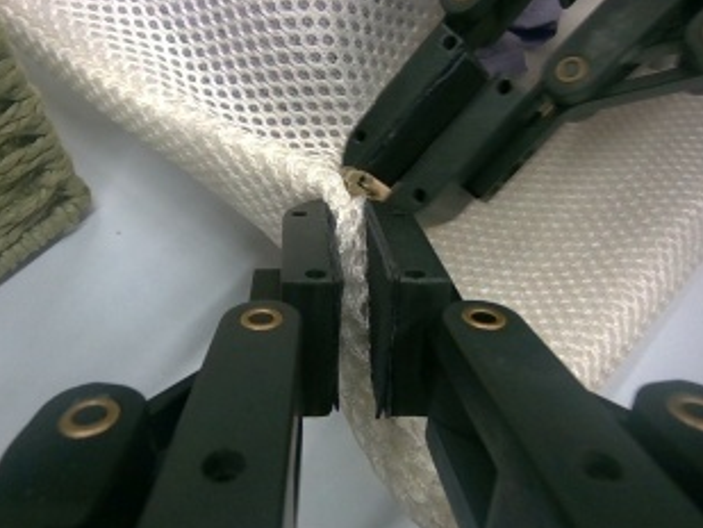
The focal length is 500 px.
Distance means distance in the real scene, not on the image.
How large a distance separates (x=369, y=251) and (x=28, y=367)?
3.78 inches

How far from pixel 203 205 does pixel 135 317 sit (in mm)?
41

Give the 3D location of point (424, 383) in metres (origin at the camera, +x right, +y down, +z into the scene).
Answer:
(0.010, 0.017, 0.071)

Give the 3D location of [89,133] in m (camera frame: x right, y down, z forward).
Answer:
(-0.087, -0.044, 0.158)

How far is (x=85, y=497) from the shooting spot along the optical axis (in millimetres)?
39

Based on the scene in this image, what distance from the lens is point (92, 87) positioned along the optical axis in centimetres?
12.3

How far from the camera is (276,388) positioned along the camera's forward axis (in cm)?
5.1

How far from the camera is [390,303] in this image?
0.221 feet

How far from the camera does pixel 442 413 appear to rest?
0.067 meters

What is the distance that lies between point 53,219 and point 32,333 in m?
0.031

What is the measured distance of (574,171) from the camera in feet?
0.519

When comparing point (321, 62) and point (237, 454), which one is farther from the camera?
point (321, 62)

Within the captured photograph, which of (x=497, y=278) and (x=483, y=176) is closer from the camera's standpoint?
(x=483, y=176)

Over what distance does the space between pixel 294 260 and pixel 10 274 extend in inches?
4.16

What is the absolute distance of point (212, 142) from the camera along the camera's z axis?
11.0cm

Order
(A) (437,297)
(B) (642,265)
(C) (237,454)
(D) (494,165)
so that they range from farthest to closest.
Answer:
(B) (642,265) > (D) (494,165) > (A) (437,297) > (C) (237,454)

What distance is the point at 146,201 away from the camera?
149mm

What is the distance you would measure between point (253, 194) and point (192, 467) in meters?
0.077

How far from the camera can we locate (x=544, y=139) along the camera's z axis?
0.354 feet

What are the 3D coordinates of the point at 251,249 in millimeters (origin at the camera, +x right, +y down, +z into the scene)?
(-30, -4, 146)

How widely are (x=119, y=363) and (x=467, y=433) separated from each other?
0.096 m

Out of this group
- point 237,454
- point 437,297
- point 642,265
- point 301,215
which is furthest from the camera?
point 642,265

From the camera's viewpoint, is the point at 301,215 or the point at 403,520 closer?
the point at 301,215
